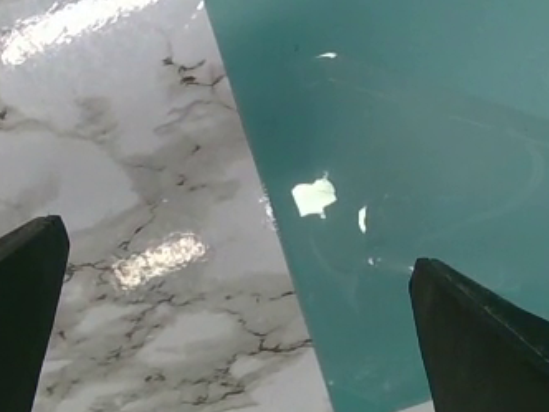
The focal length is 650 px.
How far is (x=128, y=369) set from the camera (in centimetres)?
27.4

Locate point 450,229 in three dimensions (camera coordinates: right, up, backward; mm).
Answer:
(74, -10, -273)

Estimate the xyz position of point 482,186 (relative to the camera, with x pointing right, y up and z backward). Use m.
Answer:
(0.086, 0.008, -0.270)

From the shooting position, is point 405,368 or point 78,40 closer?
point 78,40

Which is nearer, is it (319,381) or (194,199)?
(194,199)

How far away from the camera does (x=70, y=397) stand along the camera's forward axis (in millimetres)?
275

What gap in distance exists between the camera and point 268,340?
27.8 centimetres

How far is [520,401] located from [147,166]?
187 mm

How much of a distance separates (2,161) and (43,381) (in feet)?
0.311

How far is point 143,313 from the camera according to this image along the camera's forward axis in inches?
10.57

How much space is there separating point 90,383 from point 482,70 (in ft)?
0.677

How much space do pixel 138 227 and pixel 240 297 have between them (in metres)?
0.052

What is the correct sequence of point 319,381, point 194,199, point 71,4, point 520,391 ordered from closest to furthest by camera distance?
1. point 520,391
2. point 71,4
3. point 194,199
4. point 319,381

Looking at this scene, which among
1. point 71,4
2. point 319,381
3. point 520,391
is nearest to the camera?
point 520,391

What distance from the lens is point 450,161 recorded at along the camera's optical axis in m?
0.266

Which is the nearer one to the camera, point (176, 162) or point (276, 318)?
point (176, 162)

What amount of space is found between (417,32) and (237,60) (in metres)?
0.071

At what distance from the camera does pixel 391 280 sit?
0.907 feet

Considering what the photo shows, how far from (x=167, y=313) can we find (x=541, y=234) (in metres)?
0.162

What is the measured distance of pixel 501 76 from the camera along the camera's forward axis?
0.849 feet

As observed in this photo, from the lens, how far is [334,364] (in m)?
0.284

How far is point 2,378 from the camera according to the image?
4.59 inches

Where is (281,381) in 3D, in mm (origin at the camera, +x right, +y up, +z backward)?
(3, -76, -284)
